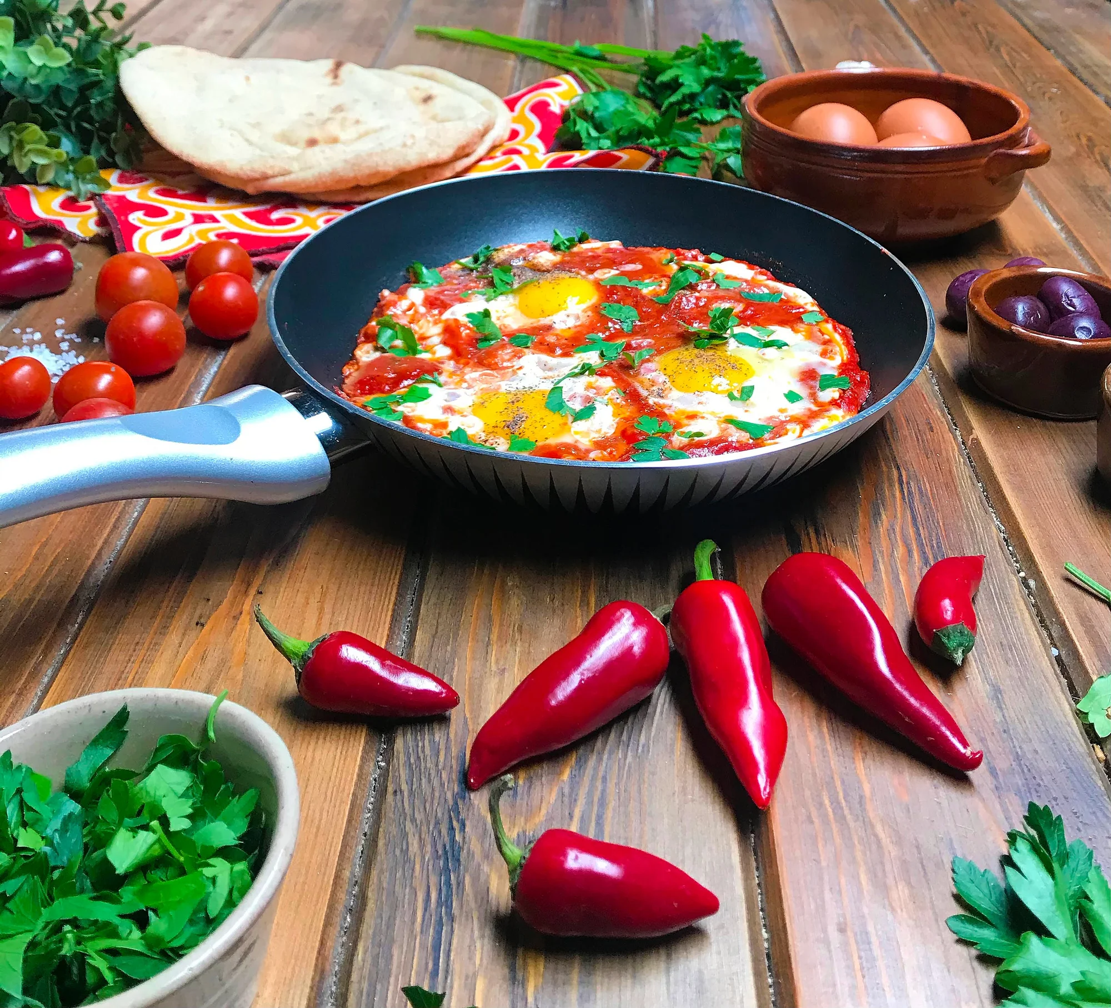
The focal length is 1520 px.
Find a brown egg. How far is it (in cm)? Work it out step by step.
Pixel: (922, 121)
Endpoints: (880, 115), (966, 126)
Size in the image = sqrt((966 - 880)^2 + (126 - 115)^2) = 87 px
Real size: about 4.5 cm
Depth = focal length * real size / size in the image = 1520 * 4.5 / 87 = 78.6 cm
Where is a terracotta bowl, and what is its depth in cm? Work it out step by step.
Pixel: (891, 172)
Endpoints: (744, 139), (1042, 163)
Size in the image = sqrt((1042 - 744)^2 + (163 - 139)^2) = 299 px
Real size: about 14.9 cm
Depth = focal length * real size / size in the image = 1520 * 14.9 / 299 = 75.7 cm
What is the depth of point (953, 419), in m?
0.655
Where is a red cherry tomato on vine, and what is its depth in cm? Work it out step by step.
Pixel: (93, 385)
Endpoints: (54, 390), (132, 381)
Size in the image = sqrt((132 - 54)^2 + (390 - 381)^2) = 79 px
Real size: about 3.3 cm
Depth = focal length * real size / size in the image = 1520 * 3.3 / 79 = 63.5 cm
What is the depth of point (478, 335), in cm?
67.3
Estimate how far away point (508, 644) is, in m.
0.543
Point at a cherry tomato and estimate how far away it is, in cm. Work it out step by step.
Pixel: (133, 282)
Endpoints: (96, 289), (172, 277)
Size in the image = sqrt((172 - 96)^2 + (289 - 277)^2) = 77 px
Real size: about 3.6 cm
Depth = focal length * real size / size in the image = 1520 * 3.6 / 77 = 71.1 cm
